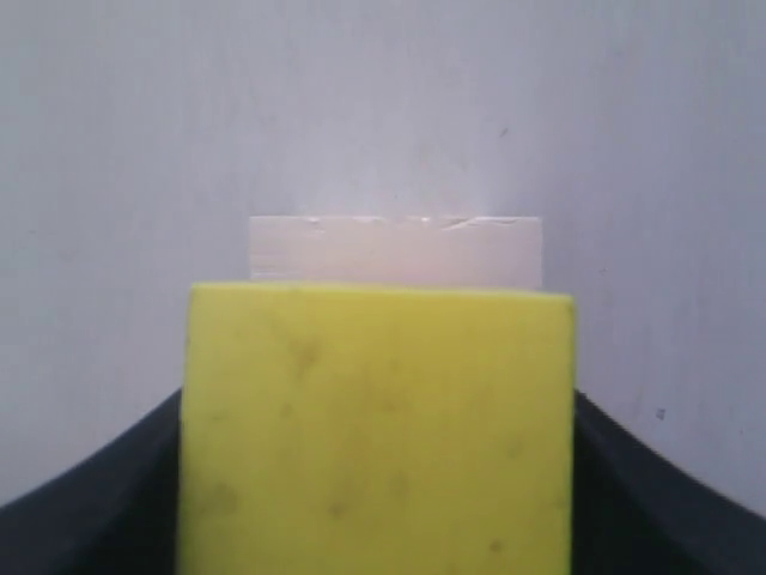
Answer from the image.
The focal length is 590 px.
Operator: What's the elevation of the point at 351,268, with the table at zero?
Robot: 7.8 centimeters
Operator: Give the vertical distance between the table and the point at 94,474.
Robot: 16.7 centimeters
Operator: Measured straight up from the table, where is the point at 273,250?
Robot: 7.7 centimeters
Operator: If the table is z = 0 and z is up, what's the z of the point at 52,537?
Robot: 18.0 centimeters
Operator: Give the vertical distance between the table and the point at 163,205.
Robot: 0.0 centimeters
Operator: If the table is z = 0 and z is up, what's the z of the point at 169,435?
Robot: 15.7 centimeters
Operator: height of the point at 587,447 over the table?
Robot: 15.4 centimeters
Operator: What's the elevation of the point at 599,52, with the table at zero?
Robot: 0.0 centimeters
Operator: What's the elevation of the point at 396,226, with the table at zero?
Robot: 7.7 centimeters
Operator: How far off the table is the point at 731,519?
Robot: 17.2 centimeters
